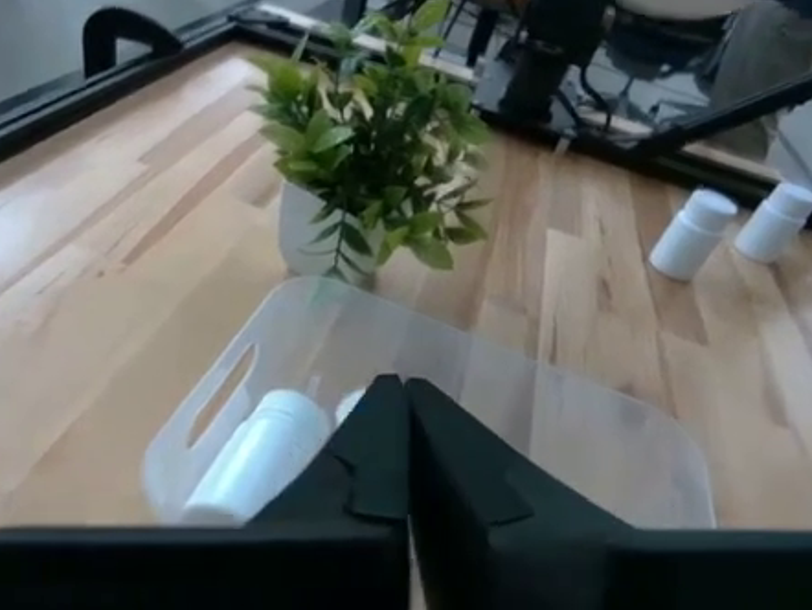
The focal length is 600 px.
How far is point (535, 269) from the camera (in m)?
0.480
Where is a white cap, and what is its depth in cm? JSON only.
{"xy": [794, 201], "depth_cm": 54.2}
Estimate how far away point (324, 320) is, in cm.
31.6
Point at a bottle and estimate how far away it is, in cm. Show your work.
Pixel: (687, 243)
Edges: (665, 273), (720, 195)
Size in pixels = sqrt((720 - 665)**2 + (273 - 195)**2) = 95 px
Real size ~ 7.5 cm
Distance from the camera = focal length * real size / size in pixels = 600 * 7.5 / 95 = 47.4 cm
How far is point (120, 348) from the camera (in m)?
0.329
